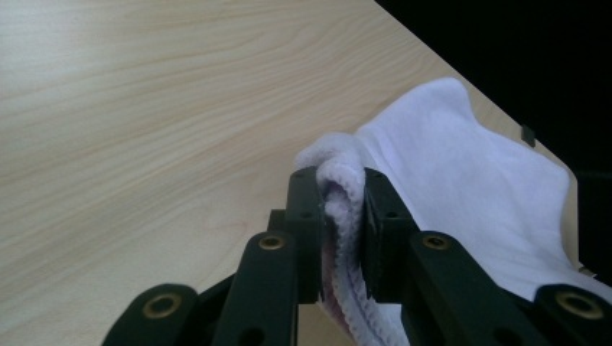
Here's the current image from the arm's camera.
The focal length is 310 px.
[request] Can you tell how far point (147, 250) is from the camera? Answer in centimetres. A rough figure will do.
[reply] Depth: 15 cm.
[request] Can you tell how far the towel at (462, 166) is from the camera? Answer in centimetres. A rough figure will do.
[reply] Depth: 30 cm.
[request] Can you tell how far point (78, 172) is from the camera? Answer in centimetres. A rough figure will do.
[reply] Depth: 16 cm.
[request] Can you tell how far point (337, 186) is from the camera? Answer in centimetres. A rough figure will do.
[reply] Depth: 10 cm.
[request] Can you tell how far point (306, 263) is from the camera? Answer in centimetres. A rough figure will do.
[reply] Depth: 8 cm.
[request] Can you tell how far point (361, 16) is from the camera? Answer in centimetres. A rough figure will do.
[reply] Depth: 43 cm.
